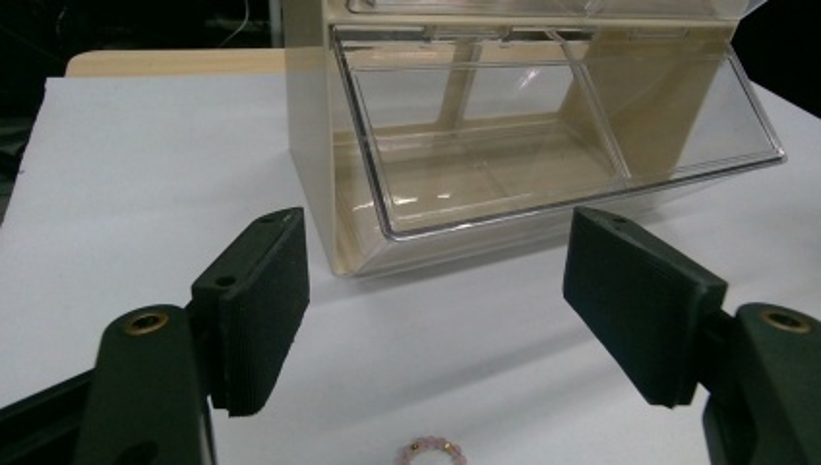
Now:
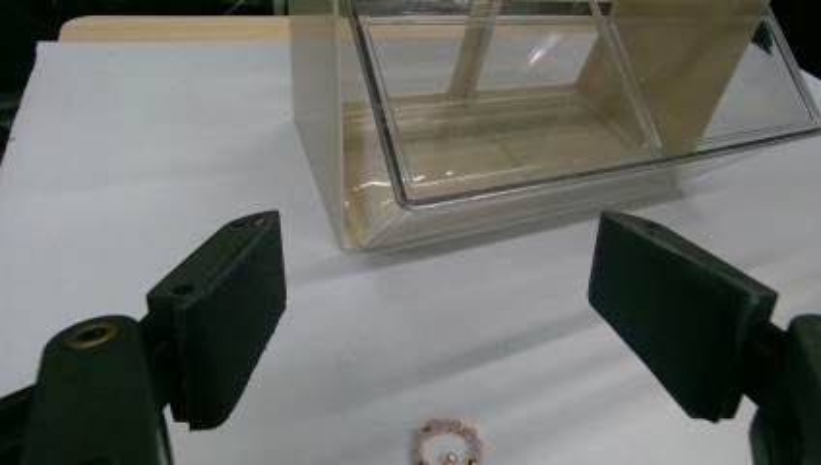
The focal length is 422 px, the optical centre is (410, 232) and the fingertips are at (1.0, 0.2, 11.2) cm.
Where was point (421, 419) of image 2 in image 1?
[409, 438]
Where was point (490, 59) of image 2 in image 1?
[476, 89]
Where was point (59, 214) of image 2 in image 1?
[64, 243]
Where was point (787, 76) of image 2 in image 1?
[749, 109]
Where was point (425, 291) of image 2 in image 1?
[413, 314]
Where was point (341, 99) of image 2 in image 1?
[332, 130]
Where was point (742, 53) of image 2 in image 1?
[708, 87]
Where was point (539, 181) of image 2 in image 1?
[517, 211]
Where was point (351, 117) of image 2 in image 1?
[342, 147]
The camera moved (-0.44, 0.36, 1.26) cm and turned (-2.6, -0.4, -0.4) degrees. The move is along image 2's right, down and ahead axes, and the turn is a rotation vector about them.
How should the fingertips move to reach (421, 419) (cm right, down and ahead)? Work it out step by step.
Match in image 1: (409, 438)
Lens distortion: small
With the camera's turn undone = (409, 438) rotated by (2.6, 0.4, 0.4) degrees = (411, 415)
Shift in x = 411 − 421 = -10 px
Pixels from centre = 411 − 410 = 1 px
Depth = (focal length × move right − pixels from centre × move ahead) / shift = (422 × (-0.44) − 1 × 1.26) / (-10) = (-185.68 − 1.26) / (-10) = -186.94 / (-10) = 18.7 cm
Right of the camera = (x − centre x) × depth / focal length = (421 − 410) × 18.7 / 422 = 0.5 cm
Down from the camera = (y − centre y) × depth / focal length = (419 − 232) × 18.7 / 422 = 8.3 cm
Offset = (right, down, depth) − fingertips = (0.5, 8.3, 18.7) − (1.0, 0.2, 11.2) = (-0.5, 8.1, 7.5) cm
Between the fingers? no
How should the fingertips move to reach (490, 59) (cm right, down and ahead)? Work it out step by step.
Match in image 1: (476, 89)
Lens distortion: small
With the camera's turn undone = (476, 89) rotated by (2.6, 0.4, 0.4) degrees = (481, 68)
Shift in x = 481 − 490 = -9 px, too small to triangulate
Depth ≈ 32.0 cm
Right of the camera ≈ 6.1 cm
Down from the camera ≈ -13.3 cm
Offset = (right, down, depth) − fingertips = (6.1, -13.3, 32.0) − (1.0, 0.2, 11.2) = (5.1, -13.5, 20.8) cm
Between the fingers? no
